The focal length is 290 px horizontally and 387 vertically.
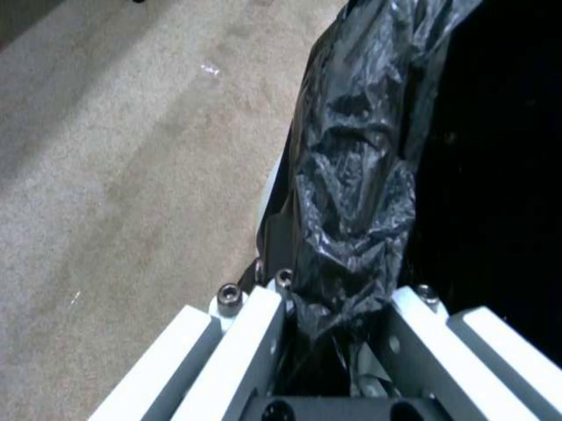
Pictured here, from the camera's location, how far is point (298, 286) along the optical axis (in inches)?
3.51

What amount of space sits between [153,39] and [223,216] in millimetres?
339

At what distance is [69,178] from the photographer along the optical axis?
0.45 m

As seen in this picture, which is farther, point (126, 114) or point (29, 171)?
point (126, 114)

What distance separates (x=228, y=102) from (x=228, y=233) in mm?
223

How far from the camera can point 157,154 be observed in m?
0.51

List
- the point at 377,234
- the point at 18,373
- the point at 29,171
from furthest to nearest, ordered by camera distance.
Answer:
1. the point at 29,171
2. the point at 18,373
3. the point at 377,234

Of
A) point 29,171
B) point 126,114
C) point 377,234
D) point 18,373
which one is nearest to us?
point 377,234

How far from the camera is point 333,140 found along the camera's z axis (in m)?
0.09

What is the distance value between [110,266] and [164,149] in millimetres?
178

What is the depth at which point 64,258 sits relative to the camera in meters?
0.41

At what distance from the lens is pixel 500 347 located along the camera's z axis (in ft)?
0.24

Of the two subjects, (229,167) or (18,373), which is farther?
(229,167)

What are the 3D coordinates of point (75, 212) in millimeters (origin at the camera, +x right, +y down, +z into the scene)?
(-313, 3, 438)

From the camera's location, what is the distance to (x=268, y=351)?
83mm

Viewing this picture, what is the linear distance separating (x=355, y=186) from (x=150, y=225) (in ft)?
1.45

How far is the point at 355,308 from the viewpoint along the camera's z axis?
0.09m

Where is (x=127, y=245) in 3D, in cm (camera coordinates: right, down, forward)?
(-23.4, 4.1, 44.2)

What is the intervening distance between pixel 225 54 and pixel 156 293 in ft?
1.38

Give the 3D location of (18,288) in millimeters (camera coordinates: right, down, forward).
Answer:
(-351, 79, 385)

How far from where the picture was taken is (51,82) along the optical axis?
50.6 cm

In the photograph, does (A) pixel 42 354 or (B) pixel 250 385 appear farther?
(A) pixel 42 354

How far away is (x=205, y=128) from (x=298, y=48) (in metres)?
0.31
